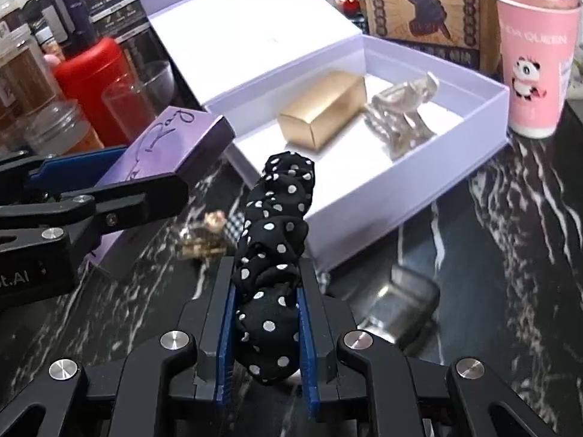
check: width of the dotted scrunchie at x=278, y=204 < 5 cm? Yes.
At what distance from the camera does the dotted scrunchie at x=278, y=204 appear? Roughly 13.4 cm from the viewpoint.
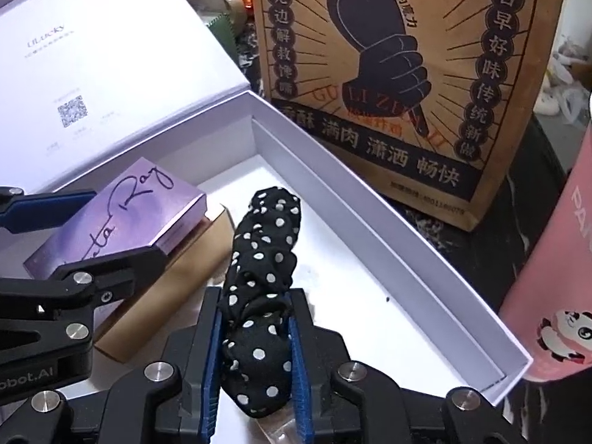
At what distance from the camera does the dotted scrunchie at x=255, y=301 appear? Roughly 10.6 cm from the viewpoint.
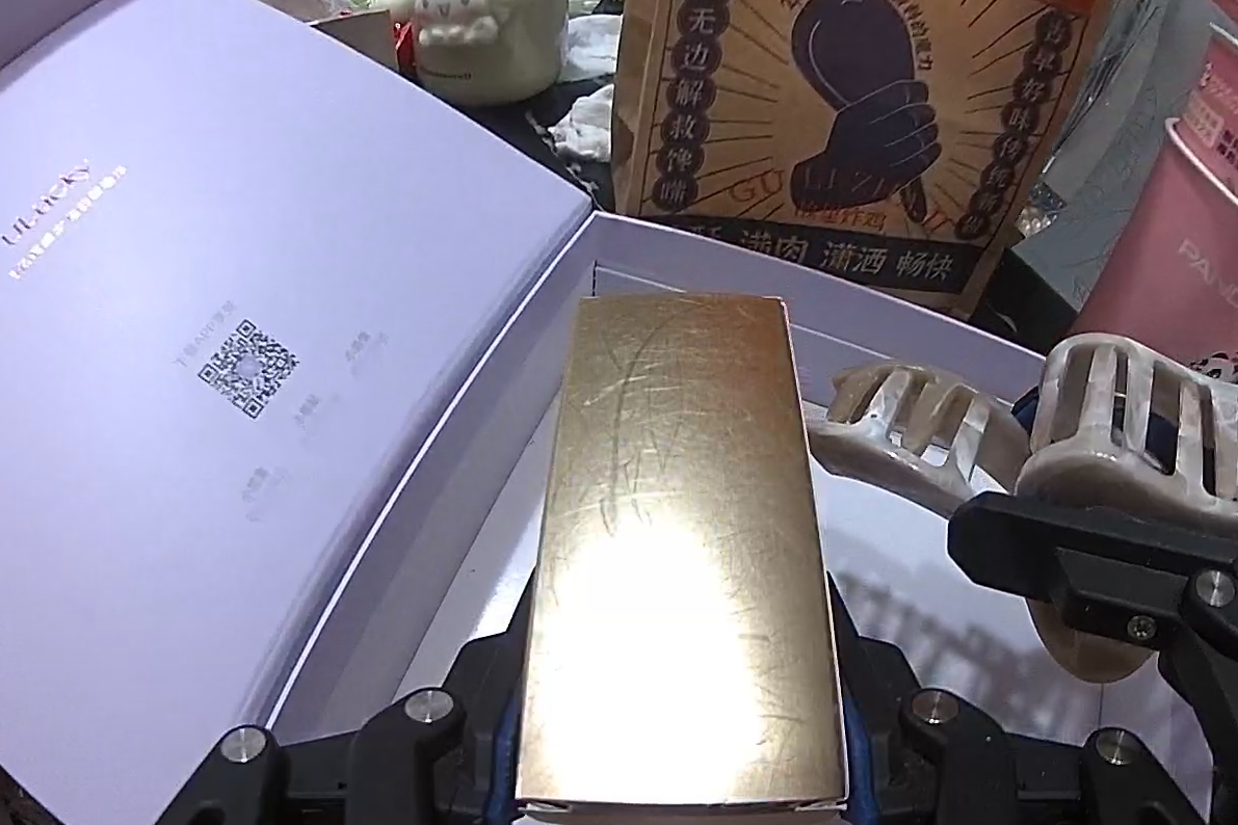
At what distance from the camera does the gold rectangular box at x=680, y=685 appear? Roughly 8.0 cm from the viewpoint.
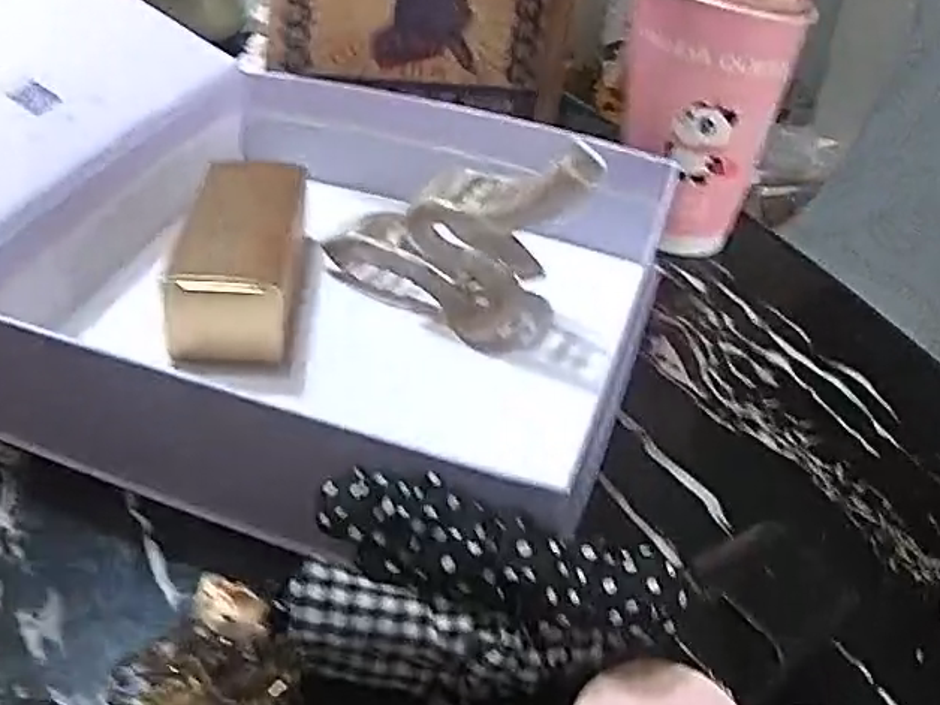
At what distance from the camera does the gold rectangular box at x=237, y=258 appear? Roughly 32.7 cm from the viewpoint.
